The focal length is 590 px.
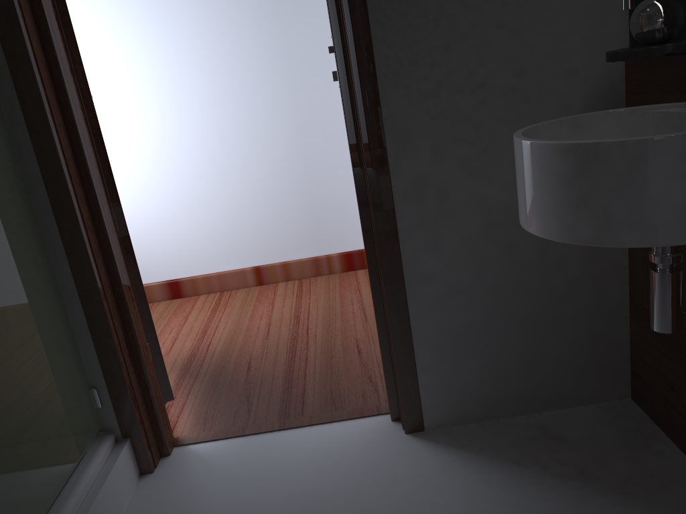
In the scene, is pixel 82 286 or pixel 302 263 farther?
pixel 302 263

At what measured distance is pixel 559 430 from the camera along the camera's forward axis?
164 centimetres

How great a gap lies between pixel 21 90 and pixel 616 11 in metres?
1.44

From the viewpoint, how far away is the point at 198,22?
287 centimetres

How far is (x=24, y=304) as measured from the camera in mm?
1393

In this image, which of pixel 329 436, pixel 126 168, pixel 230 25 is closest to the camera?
pixel 329 436

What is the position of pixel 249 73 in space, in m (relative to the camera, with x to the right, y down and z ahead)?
(-0.46, -0.91, 2.95)

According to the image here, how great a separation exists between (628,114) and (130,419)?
4.88ft

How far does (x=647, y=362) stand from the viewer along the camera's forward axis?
159 cm

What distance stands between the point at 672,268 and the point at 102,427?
151cm

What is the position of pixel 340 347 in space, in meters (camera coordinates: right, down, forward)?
(-0.01, 0.36, 2.35)

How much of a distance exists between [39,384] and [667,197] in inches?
53.6

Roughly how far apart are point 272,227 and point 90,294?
5.37ft

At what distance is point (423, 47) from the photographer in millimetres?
1431

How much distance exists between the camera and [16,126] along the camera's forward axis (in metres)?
1.46

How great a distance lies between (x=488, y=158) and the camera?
1.51 m

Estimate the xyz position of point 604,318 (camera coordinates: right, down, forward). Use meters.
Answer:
(0.73, 0.17, 1.65)

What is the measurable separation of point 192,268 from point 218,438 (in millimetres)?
1518

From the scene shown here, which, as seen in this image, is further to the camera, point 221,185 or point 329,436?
point 221,185

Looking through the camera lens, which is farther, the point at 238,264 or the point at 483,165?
the point at 238,264

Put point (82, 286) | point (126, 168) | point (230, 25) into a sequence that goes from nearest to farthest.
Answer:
point (82, 286) < point (230, 25) < point (126, 168)

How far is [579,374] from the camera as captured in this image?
1.70m

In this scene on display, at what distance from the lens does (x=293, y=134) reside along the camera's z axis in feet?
9.96
